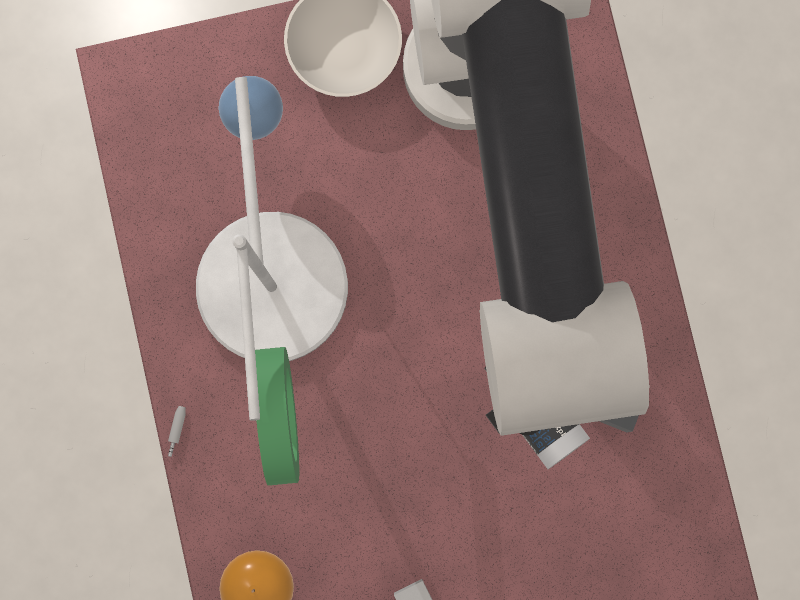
What's the camera's distance to the ball at (258, 105)? I need it in m. No need to be exact.
About 1.5 metres
Depth of the bowl at (342, 44) from the viewer? I need it in m. No need to be exact.
About 1.6 metres
Where along the depth axis is point (94, 253), counting from the camera? I need it in m. No need to be exact.
About 2.2 metres
How far does the camera sit from the plug at (176, 427)? I need it in m. No need to be exact.
About 1.5 metres
depth from camera for point (111, 564)
I need it in m. No need to be exact.
About 2.2 metres
Tell me how far into the scene point (220, 254) sits, measured from the camera. I need it in m. No need to be exact.
About 1.5 metres
How much distance separates the camera from point (287, 134)? I need it in m. No need to be exact.
About 1.6 metres
